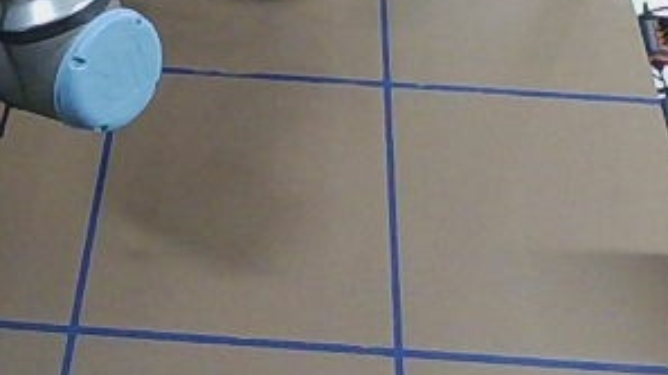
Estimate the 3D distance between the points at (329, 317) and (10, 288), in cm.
40.5
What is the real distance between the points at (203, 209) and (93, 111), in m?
0.41
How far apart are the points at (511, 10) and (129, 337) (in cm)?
77.8
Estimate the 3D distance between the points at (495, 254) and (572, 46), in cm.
39.1
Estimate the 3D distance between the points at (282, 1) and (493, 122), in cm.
37.8
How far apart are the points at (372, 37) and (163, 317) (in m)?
0.54
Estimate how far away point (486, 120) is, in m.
1.21
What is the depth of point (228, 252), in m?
1.08
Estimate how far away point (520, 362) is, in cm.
100.1
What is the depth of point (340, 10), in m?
1.32
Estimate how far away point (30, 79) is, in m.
0.76
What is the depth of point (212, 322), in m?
1.03
